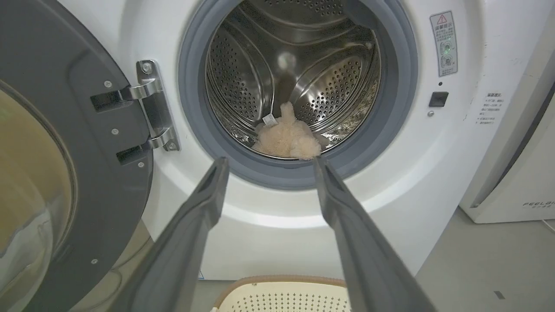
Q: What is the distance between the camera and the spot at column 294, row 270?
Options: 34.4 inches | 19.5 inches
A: 19.5 inches
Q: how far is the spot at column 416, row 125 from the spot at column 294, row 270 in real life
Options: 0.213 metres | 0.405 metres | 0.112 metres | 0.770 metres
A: 0.405 metres
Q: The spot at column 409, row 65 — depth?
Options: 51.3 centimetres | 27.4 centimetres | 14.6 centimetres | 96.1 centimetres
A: 27.4 centimetres
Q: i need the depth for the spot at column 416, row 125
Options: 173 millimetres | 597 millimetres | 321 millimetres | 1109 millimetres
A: 321 millimetres
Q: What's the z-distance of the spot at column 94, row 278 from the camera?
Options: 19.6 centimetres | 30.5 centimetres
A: 30.5 centimetres
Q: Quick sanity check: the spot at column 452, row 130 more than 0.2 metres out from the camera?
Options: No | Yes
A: Yes
